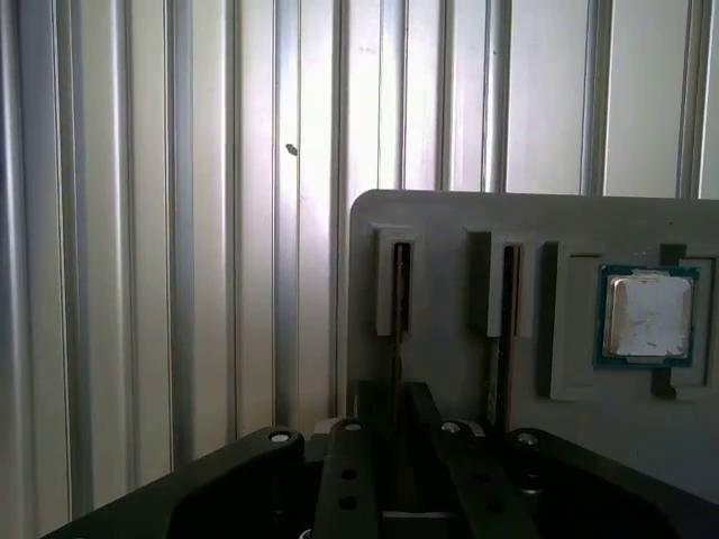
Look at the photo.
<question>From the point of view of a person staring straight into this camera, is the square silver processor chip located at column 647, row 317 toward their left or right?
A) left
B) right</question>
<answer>A</answer>
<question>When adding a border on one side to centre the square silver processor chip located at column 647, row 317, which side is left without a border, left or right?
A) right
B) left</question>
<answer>B</answer>
